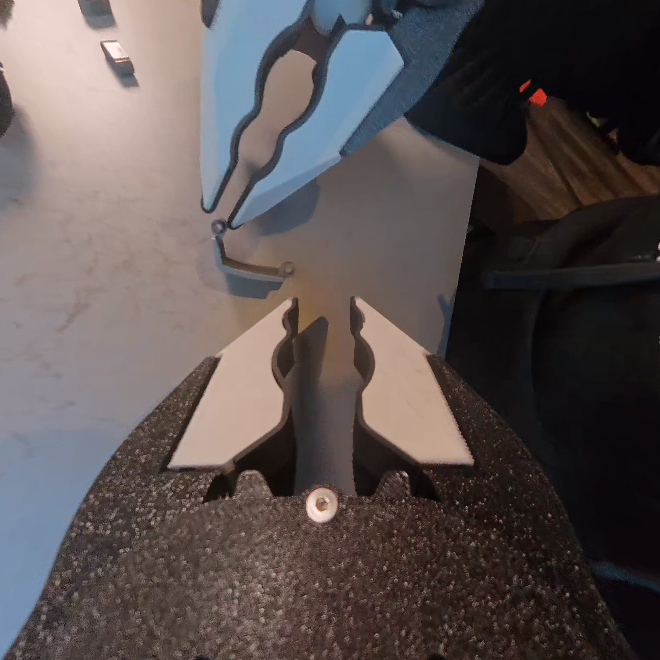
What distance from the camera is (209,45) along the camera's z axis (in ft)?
0.327

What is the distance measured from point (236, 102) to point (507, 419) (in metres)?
0.198

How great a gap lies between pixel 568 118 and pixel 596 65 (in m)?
2.900

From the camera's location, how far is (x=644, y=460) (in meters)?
0.112

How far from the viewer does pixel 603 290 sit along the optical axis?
5.67 inches

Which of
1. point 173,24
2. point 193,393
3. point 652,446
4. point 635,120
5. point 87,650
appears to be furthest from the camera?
point 635,120

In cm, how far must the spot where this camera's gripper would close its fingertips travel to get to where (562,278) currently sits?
13.0

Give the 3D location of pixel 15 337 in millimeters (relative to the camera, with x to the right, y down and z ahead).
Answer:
(-129, 3, 114)

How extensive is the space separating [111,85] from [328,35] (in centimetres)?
11.7

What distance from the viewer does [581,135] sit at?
2.165 meters

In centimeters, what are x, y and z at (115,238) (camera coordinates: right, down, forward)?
(-10.5, -4.5, 13.6)

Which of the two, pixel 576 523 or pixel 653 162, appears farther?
pixel 653 162

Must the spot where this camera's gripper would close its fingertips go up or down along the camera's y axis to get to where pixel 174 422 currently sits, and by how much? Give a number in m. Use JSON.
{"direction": "down", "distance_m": 0.039}

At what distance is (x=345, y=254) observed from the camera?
192 millimetres

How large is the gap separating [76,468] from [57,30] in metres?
0.214

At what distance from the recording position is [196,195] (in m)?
0.156

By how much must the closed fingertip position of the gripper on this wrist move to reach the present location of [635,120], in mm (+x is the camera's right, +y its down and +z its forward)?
(213, -132, 41)

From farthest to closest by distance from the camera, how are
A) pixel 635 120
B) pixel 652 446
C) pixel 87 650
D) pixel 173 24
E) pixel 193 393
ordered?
pixel 635 120 → pixel 173 24 → pixel 652 446 → pixel 193 393 → pixel 87 650

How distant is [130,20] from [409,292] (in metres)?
0.234

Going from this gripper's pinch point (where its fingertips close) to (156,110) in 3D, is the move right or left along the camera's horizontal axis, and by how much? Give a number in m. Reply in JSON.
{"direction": "left", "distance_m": 0.097}

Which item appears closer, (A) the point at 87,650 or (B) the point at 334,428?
(A) the point at 87,650

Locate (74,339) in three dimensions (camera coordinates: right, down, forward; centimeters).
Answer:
(-11.2, 0.4, 12.2)

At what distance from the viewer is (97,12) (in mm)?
148

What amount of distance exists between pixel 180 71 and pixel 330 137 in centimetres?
12.1

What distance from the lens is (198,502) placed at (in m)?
0.056

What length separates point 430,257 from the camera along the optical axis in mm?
227

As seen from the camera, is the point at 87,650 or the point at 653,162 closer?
the point at 87,650
